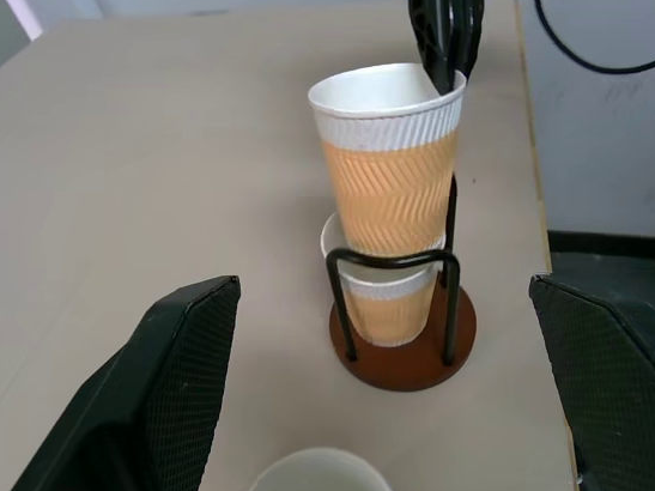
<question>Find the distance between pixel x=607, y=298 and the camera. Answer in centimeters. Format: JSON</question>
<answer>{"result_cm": 7.7}</answer>
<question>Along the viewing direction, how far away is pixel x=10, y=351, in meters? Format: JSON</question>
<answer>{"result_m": 0.376}</answer>
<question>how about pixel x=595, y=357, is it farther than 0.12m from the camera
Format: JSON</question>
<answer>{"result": false}</answer>
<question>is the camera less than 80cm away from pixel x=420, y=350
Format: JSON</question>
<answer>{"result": true}</answer>
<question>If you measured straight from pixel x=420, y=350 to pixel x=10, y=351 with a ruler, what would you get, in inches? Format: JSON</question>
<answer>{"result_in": 12.8}</answer>
